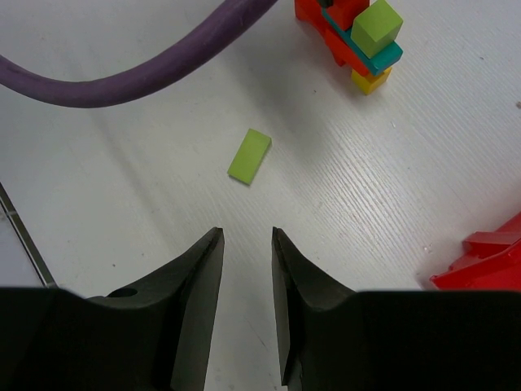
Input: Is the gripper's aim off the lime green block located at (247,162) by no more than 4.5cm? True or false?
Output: False.
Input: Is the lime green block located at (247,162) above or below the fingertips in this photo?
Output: Above.
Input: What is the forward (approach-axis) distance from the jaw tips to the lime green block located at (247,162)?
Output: 145mm.
